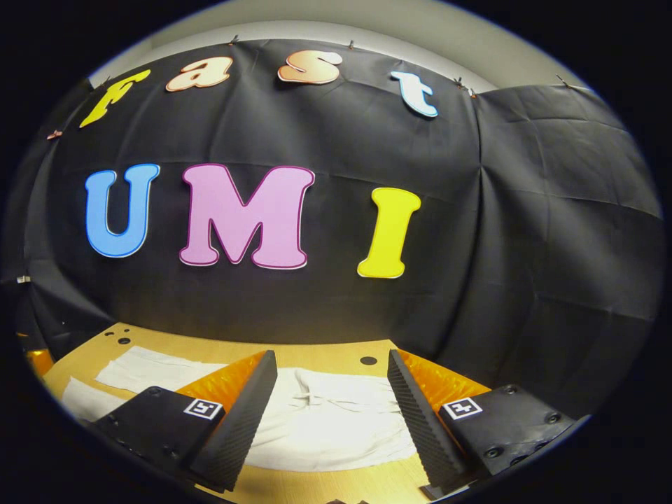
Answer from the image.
How far does the surface at x=421, y=239 sit from the surface at x=324, y=334 (metres)? -> about 0.467 m
How far would I have to move to get from the surface at x=498, y=383 to the surface at x=271, y=99 in a straight line (metres)? -> about 1.410 m
What distance separates the surface at x=271, y=99 from the camera (metres)? -> about 0.436 m
Please report the distance between the lens and the surface at x=421, y=239. (in metres) -> about 0.692 m
Let me check the distance from the surface at x=344, y=397 to the surface at x=418, y=105. (in metres) -> about 1.003 m
